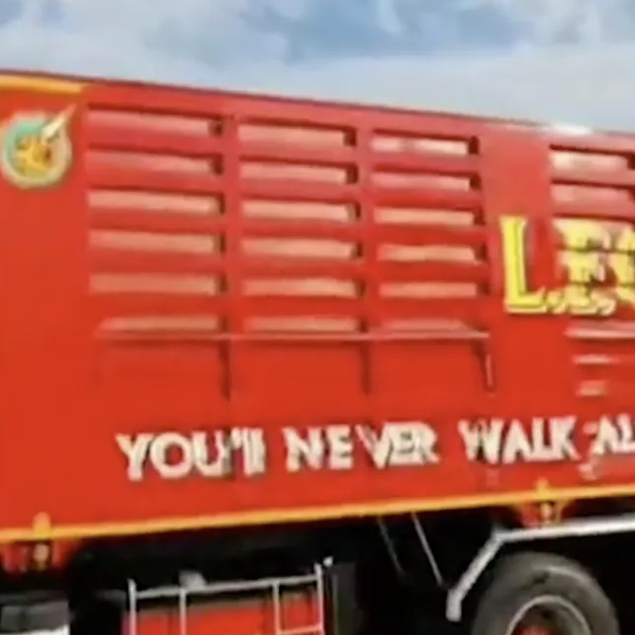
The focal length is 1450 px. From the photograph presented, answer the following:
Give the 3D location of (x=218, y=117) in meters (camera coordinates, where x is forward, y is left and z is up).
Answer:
(6.46, 0.44, 0.90)

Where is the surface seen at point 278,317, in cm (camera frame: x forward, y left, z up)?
(655, 18, 0)

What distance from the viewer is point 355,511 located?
22.0ft

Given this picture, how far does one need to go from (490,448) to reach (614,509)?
1085mm

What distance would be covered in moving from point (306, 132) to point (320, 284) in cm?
72

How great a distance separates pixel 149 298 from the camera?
621 centimetres

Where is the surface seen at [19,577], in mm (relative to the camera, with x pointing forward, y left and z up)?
(6198, 1265, -1099)

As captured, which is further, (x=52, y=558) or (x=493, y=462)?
(x=493, y=462)

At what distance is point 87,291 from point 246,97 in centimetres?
121

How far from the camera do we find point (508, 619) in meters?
7.18

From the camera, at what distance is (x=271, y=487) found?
6487 mm

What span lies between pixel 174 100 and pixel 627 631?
3.82 metres

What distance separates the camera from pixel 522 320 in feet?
23.8

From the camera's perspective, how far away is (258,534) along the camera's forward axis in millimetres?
6816

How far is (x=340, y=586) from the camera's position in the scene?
23.3 ft

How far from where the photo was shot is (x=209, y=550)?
22.0 feet

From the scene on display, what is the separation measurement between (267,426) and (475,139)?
186 cm

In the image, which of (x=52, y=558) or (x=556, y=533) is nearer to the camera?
(x=52, y=558)

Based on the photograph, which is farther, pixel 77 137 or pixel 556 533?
pixel 556 533

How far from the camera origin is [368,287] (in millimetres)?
6812

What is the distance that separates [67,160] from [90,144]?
14 cm
